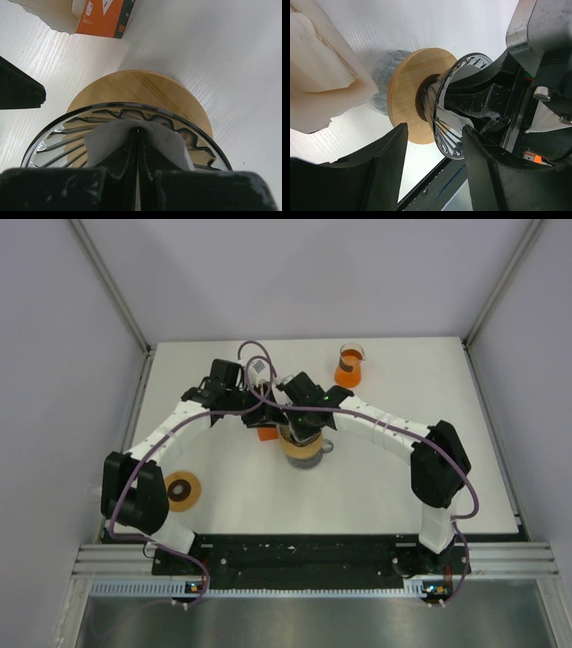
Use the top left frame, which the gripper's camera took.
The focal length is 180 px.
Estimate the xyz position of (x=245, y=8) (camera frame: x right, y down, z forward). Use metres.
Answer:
(0.116, -0.108, 0.199)

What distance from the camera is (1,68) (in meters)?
0.077

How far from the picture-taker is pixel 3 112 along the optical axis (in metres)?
0.263

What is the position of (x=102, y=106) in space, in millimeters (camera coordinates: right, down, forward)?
(-26, 1, 123)

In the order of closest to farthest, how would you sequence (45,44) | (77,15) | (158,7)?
1. (77,15)
2. (158,7)
3. (45,44)

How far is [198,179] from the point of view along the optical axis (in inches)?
1.27

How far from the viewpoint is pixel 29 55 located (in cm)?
23.4

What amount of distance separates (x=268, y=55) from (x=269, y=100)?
5.7 cm

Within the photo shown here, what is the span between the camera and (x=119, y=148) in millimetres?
96

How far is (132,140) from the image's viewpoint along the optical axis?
0.353ft

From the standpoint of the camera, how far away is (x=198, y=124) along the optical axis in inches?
5.35

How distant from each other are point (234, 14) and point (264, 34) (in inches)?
1.67

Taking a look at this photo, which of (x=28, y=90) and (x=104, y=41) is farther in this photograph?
(x=104, y=41)

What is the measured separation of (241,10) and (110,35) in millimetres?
150

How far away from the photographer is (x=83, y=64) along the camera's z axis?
0.762 feet

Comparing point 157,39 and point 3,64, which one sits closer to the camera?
point 3,64

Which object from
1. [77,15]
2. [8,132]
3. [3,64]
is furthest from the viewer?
[8,132]

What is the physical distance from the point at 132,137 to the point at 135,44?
0.471ft

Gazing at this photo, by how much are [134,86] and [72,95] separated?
0.479 feet

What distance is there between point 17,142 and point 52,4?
0.250 metres

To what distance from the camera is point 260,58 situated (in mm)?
214

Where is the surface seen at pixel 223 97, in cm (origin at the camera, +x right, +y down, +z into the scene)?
(10.6, -1.0, 23.3)

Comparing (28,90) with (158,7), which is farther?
(158,7)
